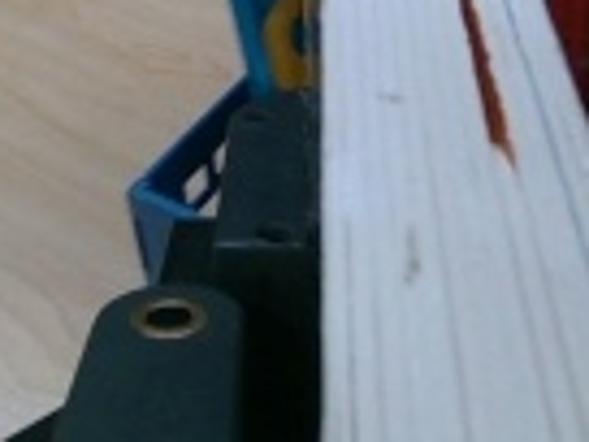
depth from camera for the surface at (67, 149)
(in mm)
roughly 434 millimeters

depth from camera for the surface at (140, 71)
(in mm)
roughly 470 millimeters

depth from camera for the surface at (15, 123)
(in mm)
roughly 448 millimeters

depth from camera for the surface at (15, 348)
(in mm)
roughly 362 millimeters

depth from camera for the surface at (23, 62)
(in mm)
roughly 478 millimeters

